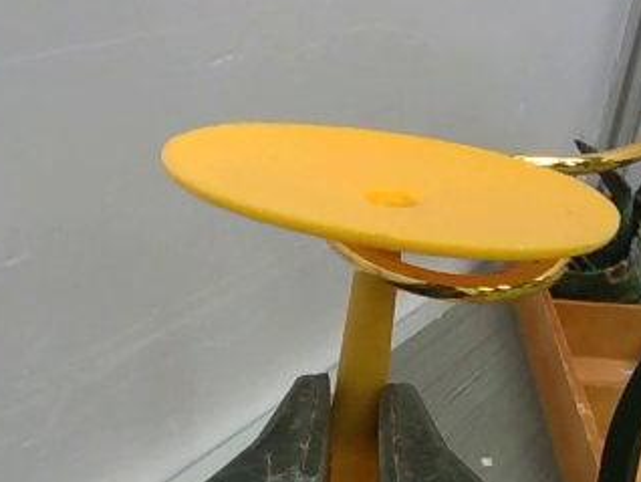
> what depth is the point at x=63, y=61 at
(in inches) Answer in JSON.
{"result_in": 12.3}
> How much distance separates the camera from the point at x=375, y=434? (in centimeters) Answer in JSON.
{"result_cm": 11.0}
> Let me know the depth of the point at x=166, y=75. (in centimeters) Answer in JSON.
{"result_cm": 35.2}
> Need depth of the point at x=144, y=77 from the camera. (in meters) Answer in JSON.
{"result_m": 0.343}
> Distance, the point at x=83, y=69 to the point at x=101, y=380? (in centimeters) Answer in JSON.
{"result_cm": 14.8}
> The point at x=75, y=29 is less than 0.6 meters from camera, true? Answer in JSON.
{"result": true}
